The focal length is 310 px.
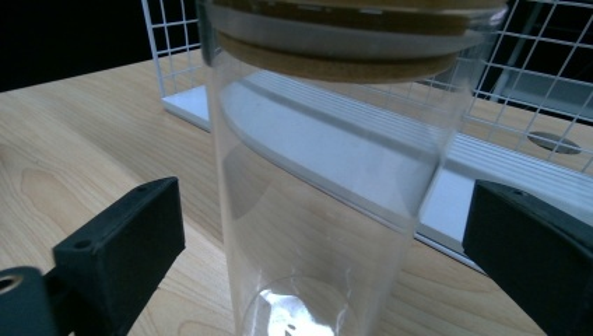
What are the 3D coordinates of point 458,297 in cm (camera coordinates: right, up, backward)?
(9.4, -7.5, -17.5)

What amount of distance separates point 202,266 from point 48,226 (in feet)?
0.370

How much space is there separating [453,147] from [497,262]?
220 millimetres

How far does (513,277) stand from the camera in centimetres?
7.8

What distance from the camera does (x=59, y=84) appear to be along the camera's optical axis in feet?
1.289

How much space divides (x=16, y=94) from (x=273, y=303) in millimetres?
442

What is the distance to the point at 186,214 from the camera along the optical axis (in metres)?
0.217

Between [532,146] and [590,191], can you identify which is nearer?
[590,191]

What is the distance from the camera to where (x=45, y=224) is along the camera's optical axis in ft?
0.666

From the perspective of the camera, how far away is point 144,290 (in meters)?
0.074

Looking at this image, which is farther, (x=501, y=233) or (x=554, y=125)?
(x=554, y=125)

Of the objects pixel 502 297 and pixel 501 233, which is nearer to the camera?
pixel 501 233

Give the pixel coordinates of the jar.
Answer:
(329, 210)

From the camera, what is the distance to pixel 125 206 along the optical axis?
7.2 centimetres

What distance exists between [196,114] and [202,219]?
14.4cm

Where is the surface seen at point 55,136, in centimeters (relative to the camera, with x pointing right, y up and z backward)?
(-23.3, 3.0, -29.2)

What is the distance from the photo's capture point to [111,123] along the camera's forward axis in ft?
1.042

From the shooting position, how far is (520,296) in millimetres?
76
